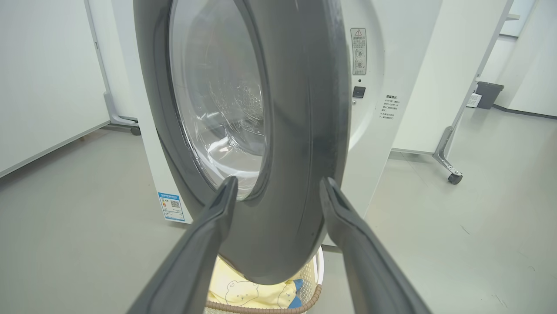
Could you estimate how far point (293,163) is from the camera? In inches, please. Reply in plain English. Depth: 5.6 in.
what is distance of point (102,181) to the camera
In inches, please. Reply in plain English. That's 33.4 in.
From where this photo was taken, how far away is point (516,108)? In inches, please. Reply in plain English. Depth: 96.3 in.
